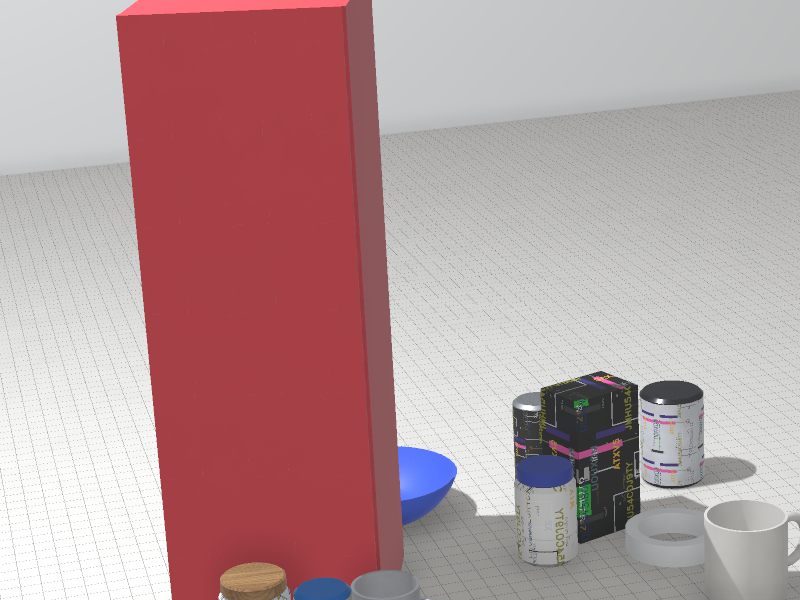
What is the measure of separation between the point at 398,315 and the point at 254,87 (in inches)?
48.73

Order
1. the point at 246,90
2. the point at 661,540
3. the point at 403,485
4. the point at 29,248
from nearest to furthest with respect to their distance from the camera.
the point at 246,90 → the point at 661,540 → the point at 403,485 → the point at 29,248

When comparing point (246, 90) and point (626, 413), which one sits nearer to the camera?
point (246, 90)

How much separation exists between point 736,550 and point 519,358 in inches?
32.80

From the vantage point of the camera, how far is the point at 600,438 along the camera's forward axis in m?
2.17

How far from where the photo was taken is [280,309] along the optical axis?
6.116 ft

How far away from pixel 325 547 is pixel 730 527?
43.7 centimetres

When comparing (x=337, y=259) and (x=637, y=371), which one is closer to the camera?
(x=337, y=259)

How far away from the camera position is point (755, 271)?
10.281ft

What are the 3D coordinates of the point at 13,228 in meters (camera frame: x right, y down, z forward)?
(-0.705, -0.130, 3.645)

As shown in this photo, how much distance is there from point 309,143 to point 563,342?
110.2cm

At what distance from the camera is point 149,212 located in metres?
1.85

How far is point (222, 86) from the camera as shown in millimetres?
1805

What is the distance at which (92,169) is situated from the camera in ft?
13.36

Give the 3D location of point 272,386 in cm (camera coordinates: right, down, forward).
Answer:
(-12.0, 8.2, 188.8)

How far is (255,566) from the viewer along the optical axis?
1.92 m

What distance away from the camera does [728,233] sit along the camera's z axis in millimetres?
3353
